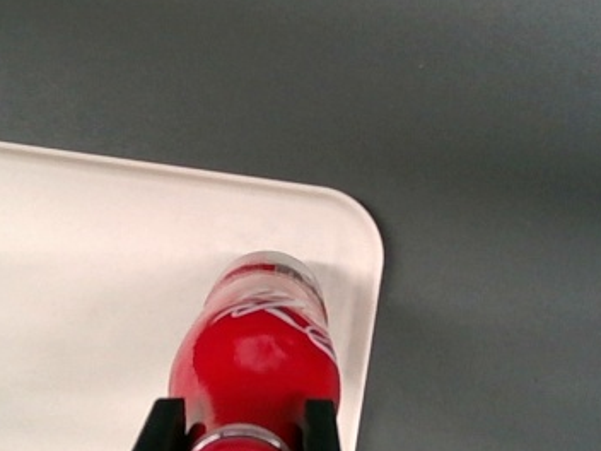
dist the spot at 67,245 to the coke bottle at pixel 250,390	219 millimetres
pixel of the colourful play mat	Not visible
